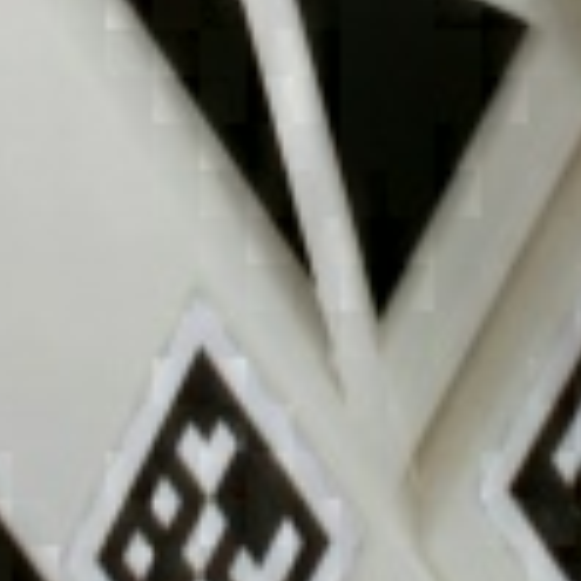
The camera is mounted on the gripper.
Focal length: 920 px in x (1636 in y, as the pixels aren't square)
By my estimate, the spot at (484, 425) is 104 mm from the camera.
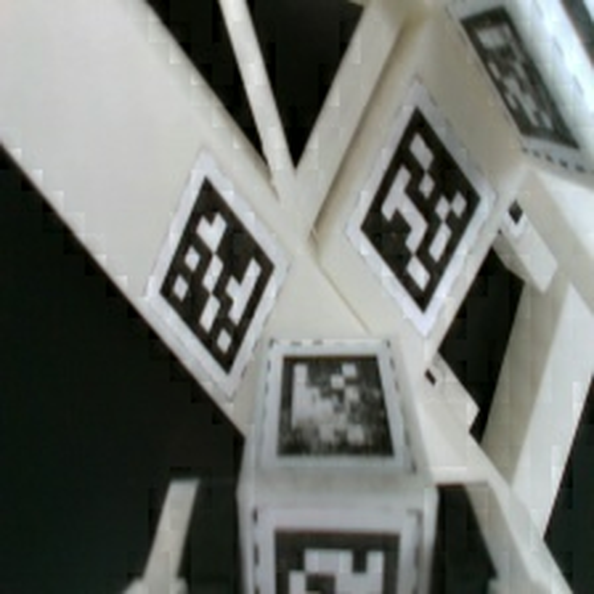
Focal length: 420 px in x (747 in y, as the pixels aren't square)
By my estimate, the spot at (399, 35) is 111 mm from the camera.
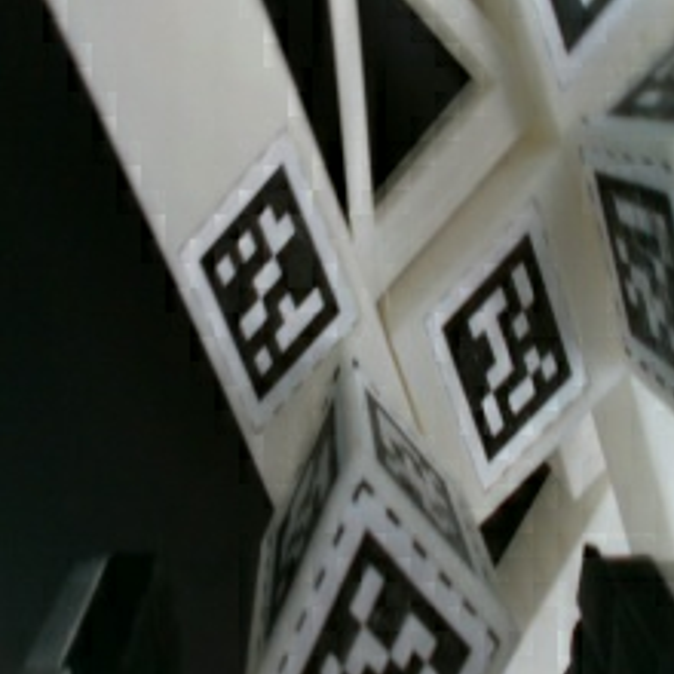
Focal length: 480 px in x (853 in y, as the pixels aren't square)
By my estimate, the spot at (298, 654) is 72 mm from the camera.
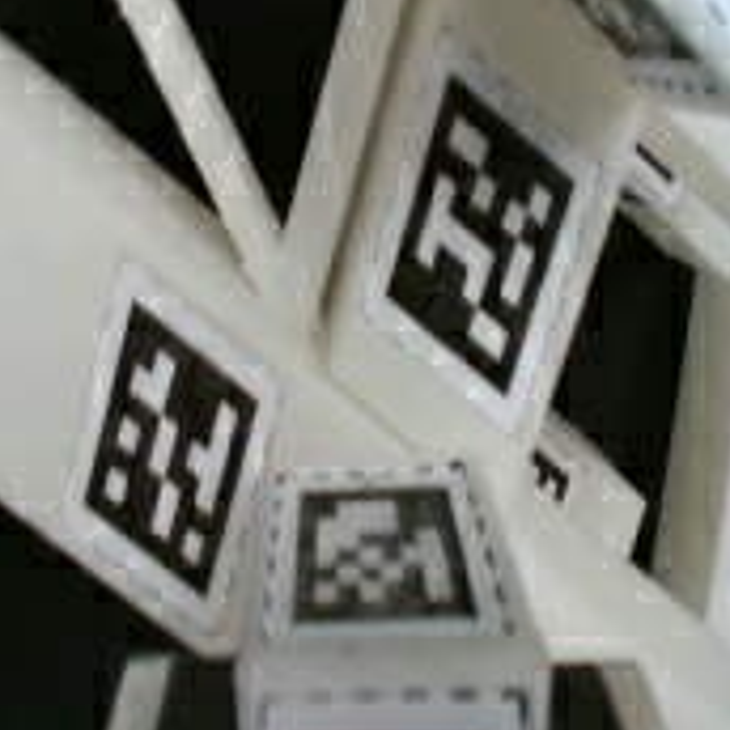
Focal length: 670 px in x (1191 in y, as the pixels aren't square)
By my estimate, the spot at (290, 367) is 102 mm from the camera.
